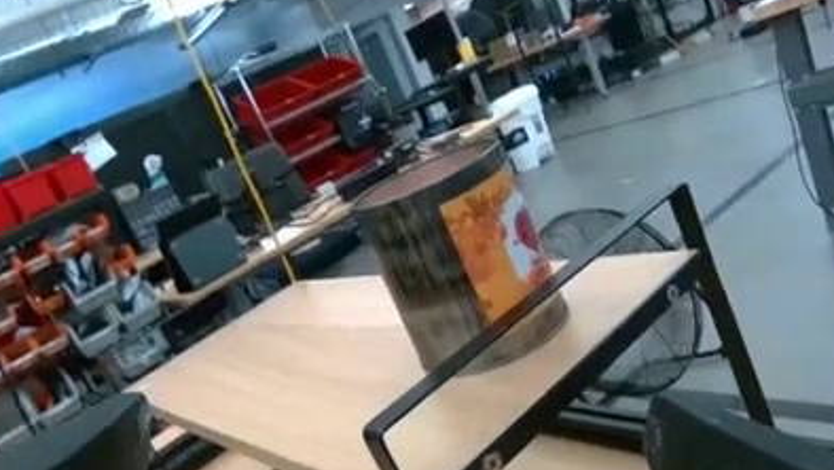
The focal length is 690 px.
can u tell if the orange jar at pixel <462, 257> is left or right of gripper right
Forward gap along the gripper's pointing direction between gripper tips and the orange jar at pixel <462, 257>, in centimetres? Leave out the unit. 19
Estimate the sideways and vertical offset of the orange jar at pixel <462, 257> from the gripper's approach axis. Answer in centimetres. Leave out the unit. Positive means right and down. (5, 3)
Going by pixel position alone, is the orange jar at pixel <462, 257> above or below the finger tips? above
